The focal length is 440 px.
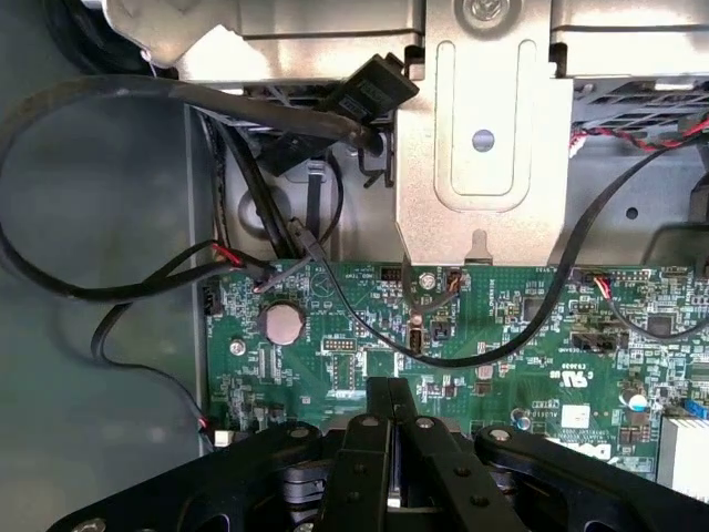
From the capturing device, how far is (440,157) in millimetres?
122

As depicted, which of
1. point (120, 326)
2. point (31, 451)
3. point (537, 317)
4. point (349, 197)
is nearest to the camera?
point (31, 451)

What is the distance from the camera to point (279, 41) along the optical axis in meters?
0.116

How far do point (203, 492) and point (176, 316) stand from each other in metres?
0.130

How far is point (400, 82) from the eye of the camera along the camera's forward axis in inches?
4.24

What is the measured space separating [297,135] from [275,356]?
0.367 ft

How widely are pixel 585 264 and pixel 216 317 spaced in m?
0.189

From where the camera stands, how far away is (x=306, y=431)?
0.105 metres

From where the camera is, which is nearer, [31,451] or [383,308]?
[31,451]

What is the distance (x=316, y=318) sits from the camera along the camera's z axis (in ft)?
0.720

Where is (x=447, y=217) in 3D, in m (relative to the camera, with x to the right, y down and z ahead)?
(0.027, -0.015, 0.125)

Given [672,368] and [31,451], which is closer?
[31,451]

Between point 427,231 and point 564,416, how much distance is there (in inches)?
5.84

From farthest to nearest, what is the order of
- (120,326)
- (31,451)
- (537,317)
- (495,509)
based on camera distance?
(537,317) > (120,326) > (31,451) > (495,509)

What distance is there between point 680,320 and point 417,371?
128 millimetres

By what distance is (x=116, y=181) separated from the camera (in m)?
0.158

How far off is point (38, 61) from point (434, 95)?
0.387ft

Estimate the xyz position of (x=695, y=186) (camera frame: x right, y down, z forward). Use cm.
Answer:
(16.7, -4.1, 21.1)

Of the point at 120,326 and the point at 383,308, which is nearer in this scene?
the point at 120,326

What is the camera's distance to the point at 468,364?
0.206m

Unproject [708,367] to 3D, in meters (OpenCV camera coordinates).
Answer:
(0.170, 0.046, 0.207)

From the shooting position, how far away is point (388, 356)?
21.9 cm

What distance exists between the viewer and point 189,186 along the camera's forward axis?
208mm
